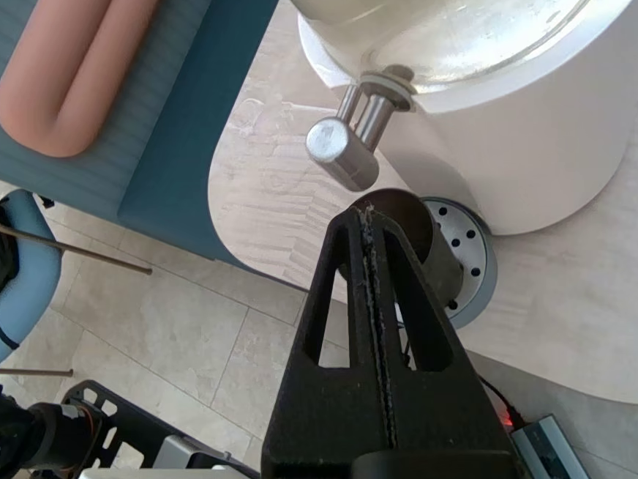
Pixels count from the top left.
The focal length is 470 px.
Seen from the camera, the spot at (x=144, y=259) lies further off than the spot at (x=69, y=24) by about 0.782 meters.
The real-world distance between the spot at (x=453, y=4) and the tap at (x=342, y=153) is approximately 0.084 meters.
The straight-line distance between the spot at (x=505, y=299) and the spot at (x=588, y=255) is 0.079 meters.
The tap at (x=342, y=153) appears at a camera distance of 0.241 meters.
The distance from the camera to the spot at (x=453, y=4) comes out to 0.212 meters.
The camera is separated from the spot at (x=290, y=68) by 0.654 meters.
